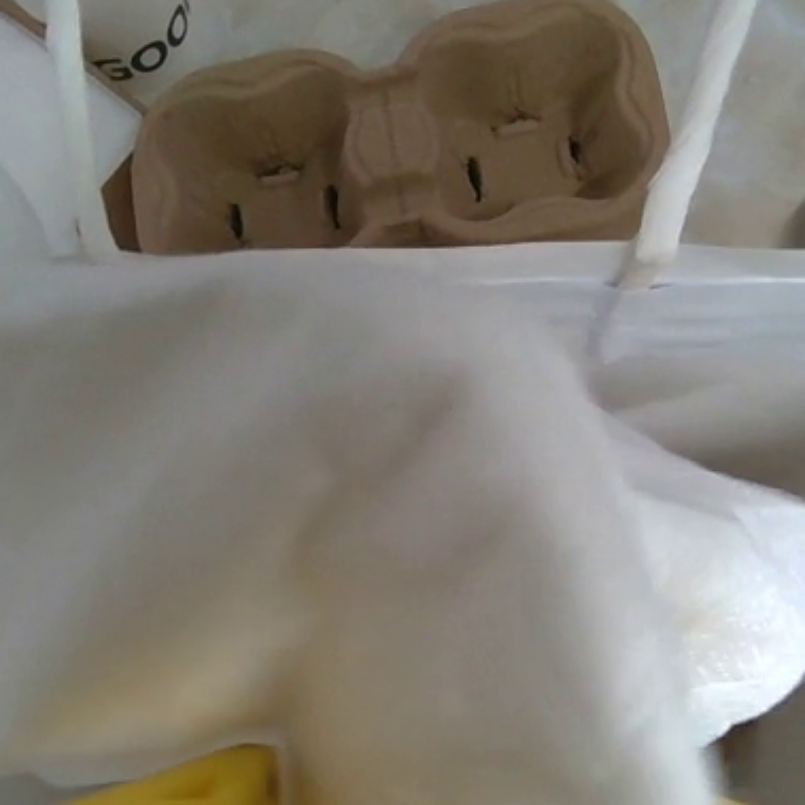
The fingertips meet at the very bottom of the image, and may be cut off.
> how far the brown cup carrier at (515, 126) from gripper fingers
Estimated at 33.9 centimeters.
